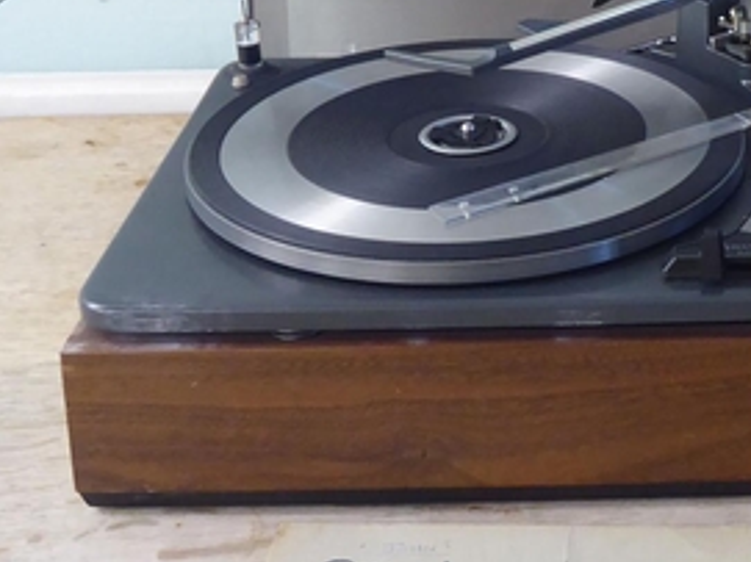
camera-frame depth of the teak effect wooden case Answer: It's roughly 41.3 inches from the lens.
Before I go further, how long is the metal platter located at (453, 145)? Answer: Probably 10.6 inches.
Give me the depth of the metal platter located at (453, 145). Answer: That's 44.8 inches.
